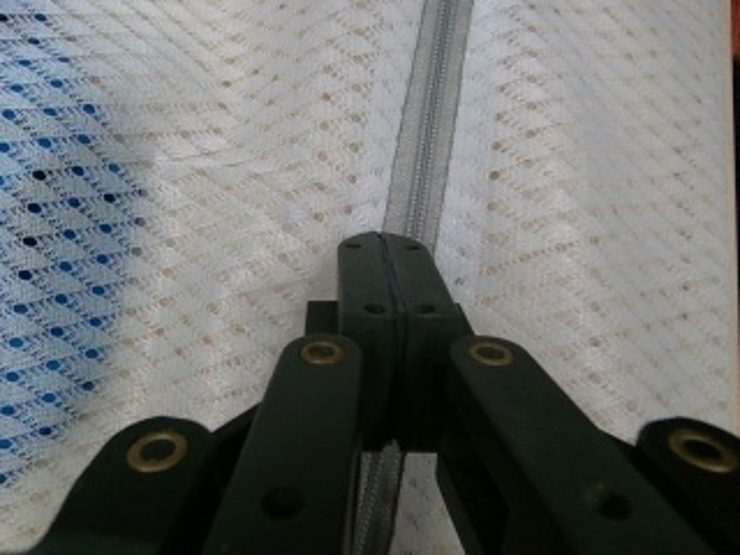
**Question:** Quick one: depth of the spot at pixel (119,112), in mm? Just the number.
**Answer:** 112

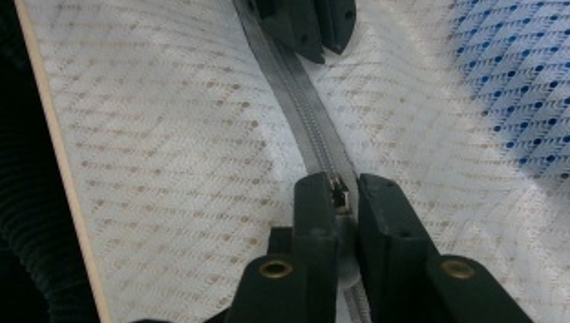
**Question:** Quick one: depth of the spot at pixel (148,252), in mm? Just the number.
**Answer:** 96

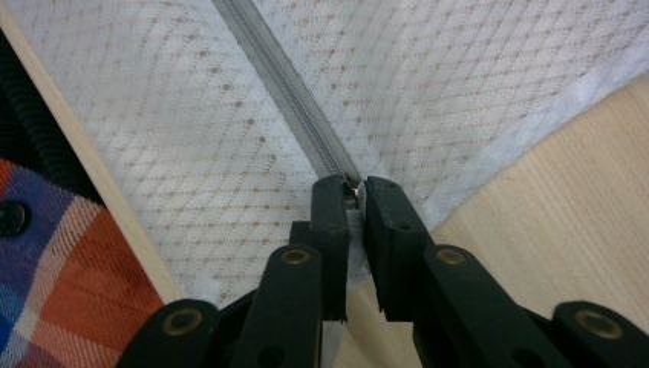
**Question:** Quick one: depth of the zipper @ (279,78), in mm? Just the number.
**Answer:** 112

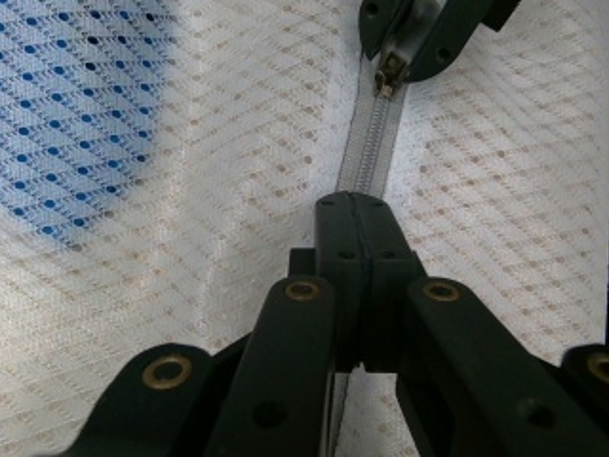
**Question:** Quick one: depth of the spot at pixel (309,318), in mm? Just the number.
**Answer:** 64

